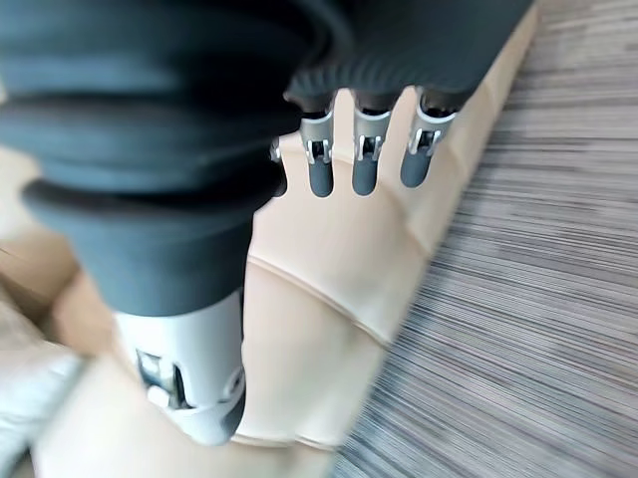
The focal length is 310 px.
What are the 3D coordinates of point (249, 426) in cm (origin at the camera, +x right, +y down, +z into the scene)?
(-5.7, 18.2, 33.4)

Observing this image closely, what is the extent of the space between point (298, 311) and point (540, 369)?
426 mm

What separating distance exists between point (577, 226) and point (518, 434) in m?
0.376

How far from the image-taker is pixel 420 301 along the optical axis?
64.3 cm

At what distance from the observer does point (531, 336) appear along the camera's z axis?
53.0 cm

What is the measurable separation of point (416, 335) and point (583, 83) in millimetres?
664

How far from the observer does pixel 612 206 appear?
554mm

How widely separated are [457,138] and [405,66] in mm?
648

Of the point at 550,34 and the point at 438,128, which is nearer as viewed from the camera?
the point at 438,128

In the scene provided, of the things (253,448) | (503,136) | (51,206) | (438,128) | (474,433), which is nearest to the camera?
(51,206)

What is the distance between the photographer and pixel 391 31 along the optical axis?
5.8 centimetres

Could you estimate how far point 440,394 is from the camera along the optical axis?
0.555m

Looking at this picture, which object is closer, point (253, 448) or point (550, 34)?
point (253, 448)

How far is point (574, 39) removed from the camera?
0.740 m

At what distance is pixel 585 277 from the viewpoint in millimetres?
530

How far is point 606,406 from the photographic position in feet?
1.468

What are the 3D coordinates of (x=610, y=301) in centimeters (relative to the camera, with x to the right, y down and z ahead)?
(48.9, 7.5, 49.9)

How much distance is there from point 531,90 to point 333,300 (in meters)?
0.750

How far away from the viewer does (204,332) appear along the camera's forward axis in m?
0.067

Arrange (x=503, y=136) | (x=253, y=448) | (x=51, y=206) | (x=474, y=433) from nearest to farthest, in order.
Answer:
(x=51, y=206), (x=253, y=448), (x=474, y=433), (x=503, y=136)

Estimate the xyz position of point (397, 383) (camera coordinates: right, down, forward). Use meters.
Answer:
(0.175, 0.245, 0.595)

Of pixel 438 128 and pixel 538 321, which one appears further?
pixel 538 321

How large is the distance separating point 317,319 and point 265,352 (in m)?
0.071
